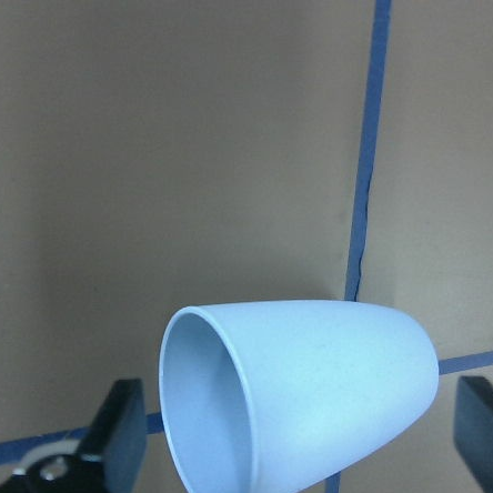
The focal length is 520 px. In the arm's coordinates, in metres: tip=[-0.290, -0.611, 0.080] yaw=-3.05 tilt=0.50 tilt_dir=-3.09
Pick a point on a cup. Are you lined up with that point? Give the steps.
Cup: pixel (282, 391)
Where the gripper would land: (278, 375)
Error right in the picture ≈ 0.001 m
Error up in the picture ≈ -0.005 m
Picture right, in the arm's axes = (cos(yaw), sin(yaw)) = (cos(-3.05), sin(-3.05)) = (-0.996, -0.091)
Picture up, in the arm's axes = (-sin(yaw), cos(yaw)) = (0.091, -0.996)
Move = error right × picture right + error up × picture up = 0.001 × (-0.996, -0.091) + (-0.005) × (0.091, -0.996) = (-0.001, 0.005) m
Target = tip + move = (-0.290, -0.611) + (-0.001, 0.005) = (-0.291, -0.606) m
Distance to move = √((-0.001)² + 0.005²) = 0.005 m
Lined up (within 0.02 m)? 0.005 < 0.02, so yes
